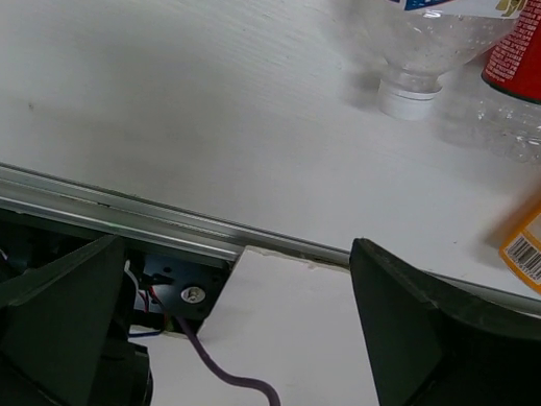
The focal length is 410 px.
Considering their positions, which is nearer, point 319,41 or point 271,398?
point 319,41

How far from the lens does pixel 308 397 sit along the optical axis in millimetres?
472

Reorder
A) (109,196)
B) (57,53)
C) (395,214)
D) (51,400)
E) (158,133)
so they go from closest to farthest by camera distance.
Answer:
(51,400) < (57,53) < (158,133) < (109,196) < (395,214)

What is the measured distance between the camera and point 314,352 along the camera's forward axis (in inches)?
16.42

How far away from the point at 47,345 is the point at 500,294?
418 mm

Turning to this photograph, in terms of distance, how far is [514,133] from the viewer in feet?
0.767

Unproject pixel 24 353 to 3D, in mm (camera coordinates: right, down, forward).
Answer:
(-52, 32, 83)

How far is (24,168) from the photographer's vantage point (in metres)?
0.264

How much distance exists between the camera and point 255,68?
9.51 inches

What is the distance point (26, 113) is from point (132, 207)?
3.64 inches

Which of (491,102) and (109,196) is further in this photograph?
(109,196)

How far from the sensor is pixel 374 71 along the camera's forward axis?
251mm

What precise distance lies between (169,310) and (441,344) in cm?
30.4

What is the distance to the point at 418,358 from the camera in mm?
92

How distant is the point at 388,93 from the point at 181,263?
0.649 feet

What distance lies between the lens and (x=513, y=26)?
0.187 meters

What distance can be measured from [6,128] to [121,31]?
0.324 feet

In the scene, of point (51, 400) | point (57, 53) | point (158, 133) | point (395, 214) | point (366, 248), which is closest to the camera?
point (51, 400)

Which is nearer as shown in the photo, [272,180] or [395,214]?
[272,180]

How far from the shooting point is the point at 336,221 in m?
0.323

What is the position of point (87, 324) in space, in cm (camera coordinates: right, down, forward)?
(-5.3, 3.5, 11.6)

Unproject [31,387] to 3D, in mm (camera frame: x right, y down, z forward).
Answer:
(-52, 41, 87)

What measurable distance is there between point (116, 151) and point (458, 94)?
225 mm
